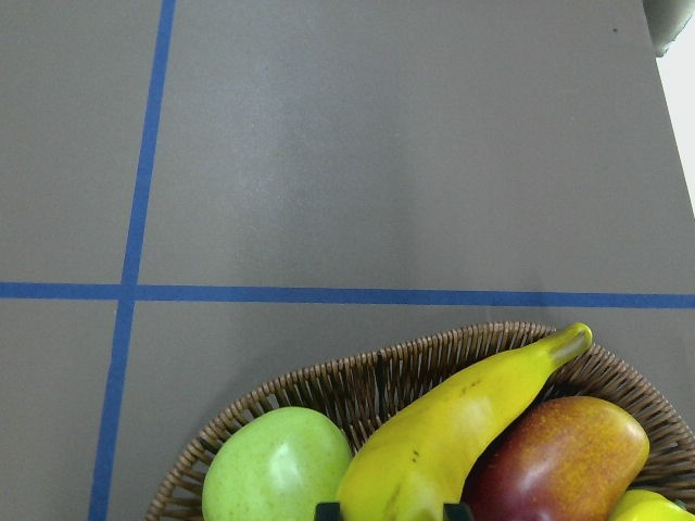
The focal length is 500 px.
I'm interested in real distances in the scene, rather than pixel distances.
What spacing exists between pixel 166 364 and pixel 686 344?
345 millimetres

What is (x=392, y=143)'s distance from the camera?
36.9 centimetres

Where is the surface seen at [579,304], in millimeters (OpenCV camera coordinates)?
(159, 32, 344)

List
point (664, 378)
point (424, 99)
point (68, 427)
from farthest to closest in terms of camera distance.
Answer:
point (424, 99)
point (664, 378)
point (68, 427)

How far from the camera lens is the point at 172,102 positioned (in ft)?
1.188

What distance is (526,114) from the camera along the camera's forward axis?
388 millimetres

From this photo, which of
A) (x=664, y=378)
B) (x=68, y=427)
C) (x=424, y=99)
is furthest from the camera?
(x=424, y=99)

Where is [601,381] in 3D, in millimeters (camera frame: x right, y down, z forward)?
(150, 73, 297)

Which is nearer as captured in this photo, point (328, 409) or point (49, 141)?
point (328, 409)

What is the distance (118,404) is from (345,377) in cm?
13.6

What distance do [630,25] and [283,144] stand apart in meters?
0.318

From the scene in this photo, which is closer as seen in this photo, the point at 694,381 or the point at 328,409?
the point at 328,409

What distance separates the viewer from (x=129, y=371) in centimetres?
30.3

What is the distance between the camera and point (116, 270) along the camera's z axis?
32.1cm

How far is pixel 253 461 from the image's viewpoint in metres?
0.238

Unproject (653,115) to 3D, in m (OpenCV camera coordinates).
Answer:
(0.244, -0.115, 0.399)

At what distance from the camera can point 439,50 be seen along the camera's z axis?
1.309 feet

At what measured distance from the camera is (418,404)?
220mm

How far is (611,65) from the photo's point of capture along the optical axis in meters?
0.411

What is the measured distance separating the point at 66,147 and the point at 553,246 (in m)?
0.346

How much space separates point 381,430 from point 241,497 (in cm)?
7.8

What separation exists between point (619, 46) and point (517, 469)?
360mm

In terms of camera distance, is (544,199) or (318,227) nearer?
(318,227)
